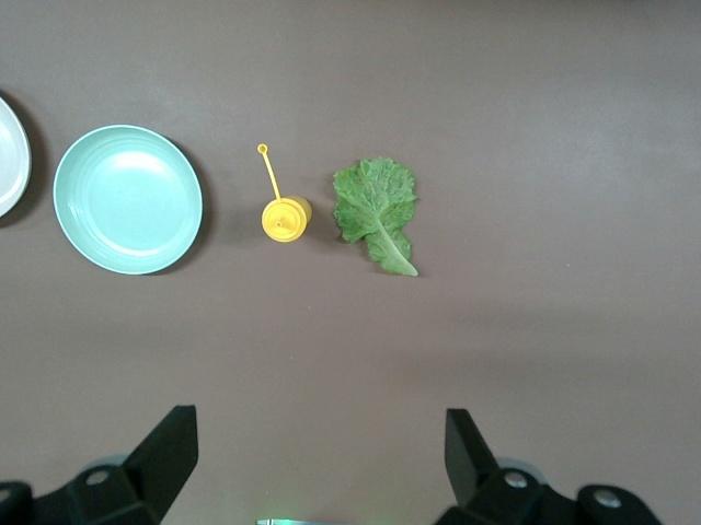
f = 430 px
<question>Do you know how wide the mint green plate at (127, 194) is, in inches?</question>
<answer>7.7 inches</answer>
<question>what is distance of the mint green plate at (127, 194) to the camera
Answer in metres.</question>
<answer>0.583 metres</answer>
